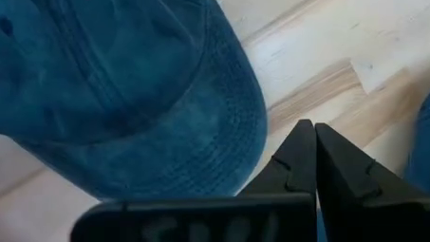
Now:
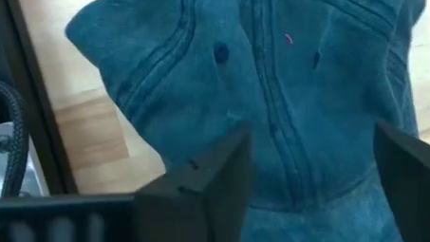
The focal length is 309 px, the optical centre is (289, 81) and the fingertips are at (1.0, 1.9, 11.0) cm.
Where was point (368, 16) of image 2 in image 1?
out of view
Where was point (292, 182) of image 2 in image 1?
[110, 110]
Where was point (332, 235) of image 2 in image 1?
[174, 140]
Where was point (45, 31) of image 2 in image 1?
out of view
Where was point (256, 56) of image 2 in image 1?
[56, 19]
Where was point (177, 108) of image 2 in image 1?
out of view
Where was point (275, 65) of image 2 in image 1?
[80, 23]
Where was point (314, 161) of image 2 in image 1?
[124, 88]
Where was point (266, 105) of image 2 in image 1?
[73, 57]
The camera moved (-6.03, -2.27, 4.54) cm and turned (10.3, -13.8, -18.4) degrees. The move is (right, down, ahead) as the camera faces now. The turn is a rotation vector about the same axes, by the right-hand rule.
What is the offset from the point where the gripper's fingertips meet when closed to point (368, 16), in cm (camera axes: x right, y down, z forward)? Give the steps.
Same point in image 1: out of view, so can't triangulate
Depth ≈ 14.5 cm
Right of the camera = (x − centre x) × depth ÷ focal length = (368 − 289) × 14.5 ÷ 309 = 3.7 cm
Down from the camera = (y − centre y) × depth ÷ focal length = (16 − 81) × 14.5 ÷ 309 = -3.1 cm
Offset = (right, down, depth) − fingertips = (3.7, -3.1, 14.5) − (1.0, 1.9, 11.0) = (2.7, -5.0, 3.5) cm
Between the fingers? no
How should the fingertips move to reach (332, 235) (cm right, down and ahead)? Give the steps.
Same point in image 1: (174, 140)
Lens distortion: small
With the camera's turn undone = (174, 140) rotated by (-10.3, 13.8, 18.4) degrees = (228, 166)
Shift in x = 228 − 332 = -104 px
Pixels from centre = 228 − 289 = -61 px
Depth = (focal length × move right − pixels from centre × move ahead) ÷ shift = (309 × (-6.03) − (-61) × 4.54) ÷ (-104) = (-1863.27 − (-276.94)) ÷ (-104) = -1586.33 ÷ (-104) = 15.3 cm
Right of the camera ≈ 2.2 cm
Down from the camera ≈ 7.8 cm
Offset = (right, down, depth) − fingertips = (2.2, 7.8, 15.3) − (1.0, 1.9, 11.0) = (1.2, 5.9, 4.3) cm
Between the fingers? no
